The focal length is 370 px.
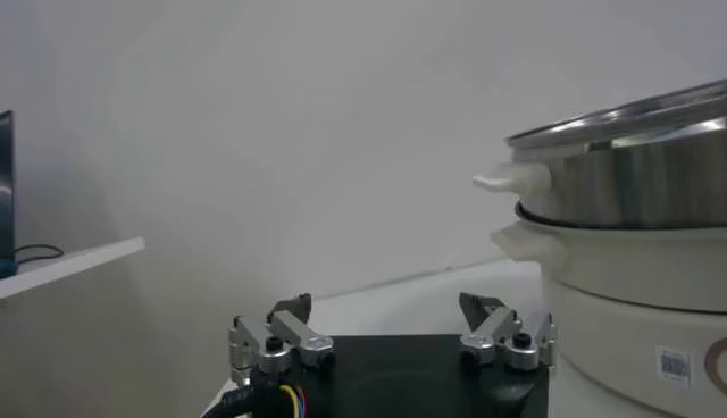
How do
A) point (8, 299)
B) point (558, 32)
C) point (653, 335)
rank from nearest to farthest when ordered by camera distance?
point (653, 335) → point (558, 32) → point (8, 299)

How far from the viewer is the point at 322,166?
2.227 feet

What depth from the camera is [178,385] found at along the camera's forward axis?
0.792m

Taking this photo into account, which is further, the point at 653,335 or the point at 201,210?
the point at 201,210

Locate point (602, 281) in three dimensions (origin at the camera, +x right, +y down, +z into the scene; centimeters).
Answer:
(17.6, 5.1, 27.7)

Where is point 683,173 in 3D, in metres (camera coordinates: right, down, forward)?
(0.186, -0.023, 0.217)

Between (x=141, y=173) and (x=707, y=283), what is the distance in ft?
2.660

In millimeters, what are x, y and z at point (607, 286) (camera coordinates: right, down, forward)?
(178, 55, 275)

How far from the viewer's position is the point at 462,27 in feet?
2.018

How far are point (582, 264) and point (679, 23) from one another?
1.834 ft

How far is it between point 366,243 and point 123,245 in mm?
384

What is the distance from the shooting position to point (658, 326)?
252mm

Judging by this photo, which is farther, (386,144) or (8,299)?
(8,299)

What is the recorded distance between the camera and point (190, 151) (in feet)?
2.274

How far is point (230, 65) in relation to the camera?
0.657 meters

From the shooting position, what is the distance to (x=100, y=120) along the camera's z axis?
0.695m

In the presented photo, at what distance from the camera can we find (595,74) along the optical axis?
2.003 ft

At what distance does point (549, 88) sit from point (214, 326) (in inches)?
30.37

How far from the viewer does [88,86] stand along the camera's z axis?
2.244 feet

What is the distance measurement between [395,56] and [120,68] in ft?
1.637

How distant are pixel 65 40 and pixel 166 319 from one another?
55.8cm

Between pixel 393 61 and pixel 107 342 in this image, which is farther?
pixel 107 342

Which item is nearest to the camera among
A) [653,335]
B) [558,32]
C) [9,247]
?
[653,335]
